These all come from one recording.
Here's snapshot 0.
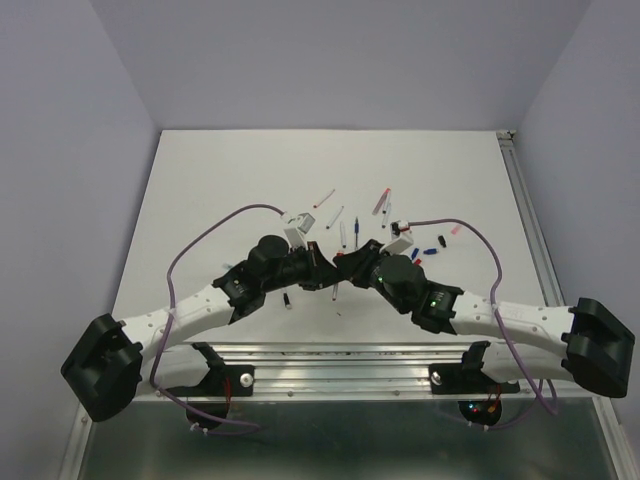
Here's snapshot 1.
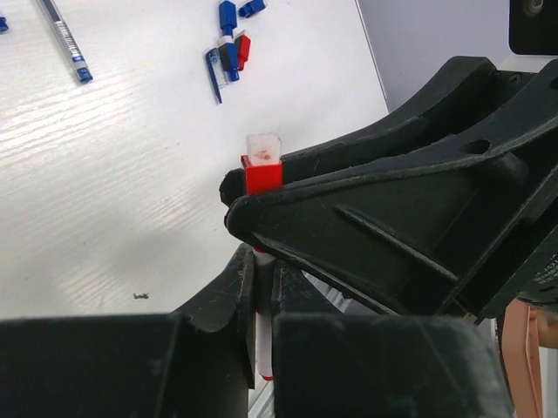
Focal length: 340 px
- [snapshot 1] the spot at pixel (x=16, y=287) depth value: 19.6 cm
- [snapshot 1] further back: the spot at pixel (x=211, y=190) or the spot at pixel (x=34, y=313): the spot at pixel (x=211, y=190)
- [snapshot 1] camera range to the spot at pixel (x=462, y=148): 10.8 cm
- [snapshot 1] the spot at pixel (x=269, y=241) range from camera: 10.8 cm
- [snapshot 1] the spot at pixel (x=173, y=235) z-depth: 27.5 cm
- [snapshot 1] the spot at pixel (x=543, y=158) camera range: 10.2 cm
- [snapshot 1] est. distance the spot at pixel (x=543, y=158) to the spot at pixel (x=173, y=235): 24.2 cm
